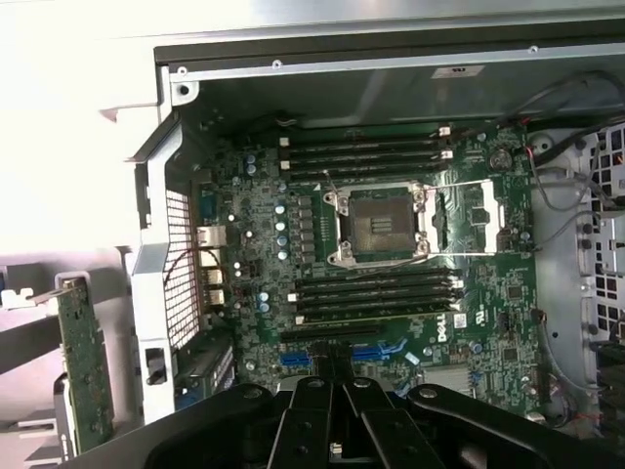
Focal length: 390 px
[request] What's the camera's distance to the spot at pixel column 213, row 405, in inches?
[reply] Estimated at 3.7 in.
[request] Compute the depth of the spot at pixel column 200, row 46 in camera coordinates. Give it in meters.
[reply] The spot at pixel column 200, row 46 sits about 0.198 m away.
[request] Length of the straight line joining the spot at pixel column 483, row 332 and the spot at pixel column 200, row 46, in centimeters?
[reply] They're about 33.1 cm apart.
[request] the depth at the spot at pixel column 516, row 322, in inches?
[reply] The depth is 14.2 in.
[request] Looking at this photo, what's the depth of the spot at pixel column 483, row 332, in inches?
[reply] It's about 14.1 in away.
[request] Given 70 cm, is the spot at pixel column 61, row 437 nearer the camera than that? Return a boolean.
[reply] true
